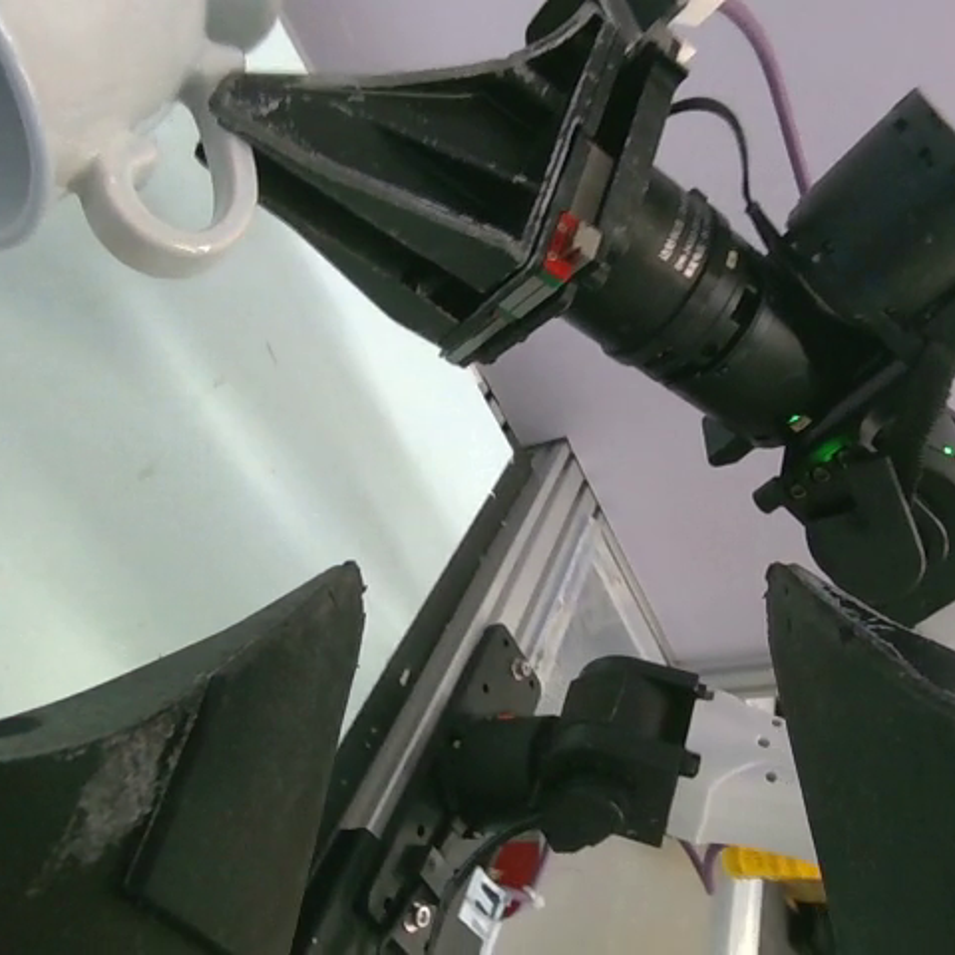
Input: Is the handle at (154, 247) left or right of the gripper, and by how much? A rough figure will do.
Output: Left by 0.08 meters
Input: Along the line the hand is pointing, how far ahead of the fingertips does the mug at (48, 90) lie? A rough figure will do.
Output: ~0.06 meters
Input: is the mug at (48, 90) more right than the gripper fingers
Output: No
Input: What distance along the pointing axis separates the jaws from the handle at (154, 247)? A rough figure will do.
Output: ~0.06 meters
